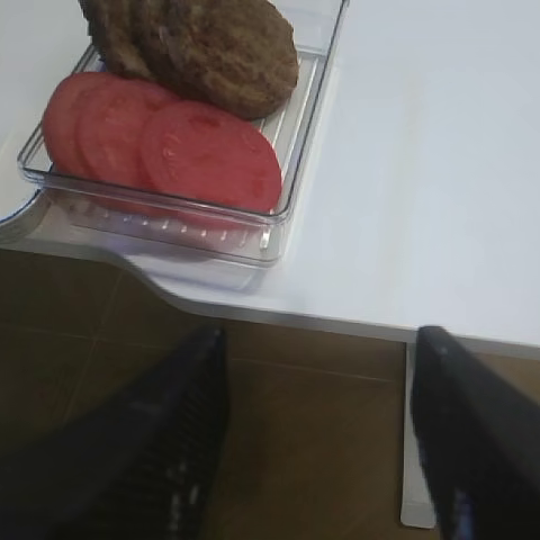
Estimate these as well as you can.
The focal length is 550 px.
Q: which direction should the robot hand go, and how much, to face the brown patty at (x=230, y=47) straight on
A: 5.5 cm to the left, 6.1 cm up
